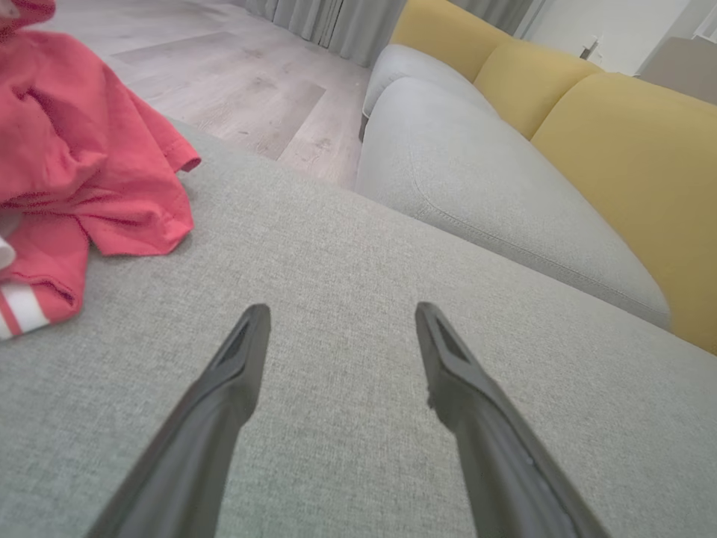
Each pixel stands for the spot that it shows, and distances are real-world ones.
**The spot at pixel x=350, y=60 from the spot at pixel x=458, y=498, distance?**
364.8 centimetres

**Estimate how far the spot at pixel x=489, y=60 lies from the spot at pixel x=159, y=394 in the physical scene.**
275.4 centimetres

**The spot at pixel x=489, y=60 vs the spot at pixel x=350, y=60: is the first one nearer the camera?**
yes

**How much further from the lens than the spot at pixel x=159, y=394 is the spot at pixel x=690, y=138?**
70.6 centimetres

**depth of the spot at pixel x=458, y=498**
15.7 centimetres

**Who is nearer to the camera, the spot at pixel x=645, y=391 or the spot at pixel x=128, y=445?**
the spot at pixel x=128, y=445

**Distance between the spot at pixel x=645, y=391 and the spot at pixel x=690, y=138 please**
86.4 centimetres

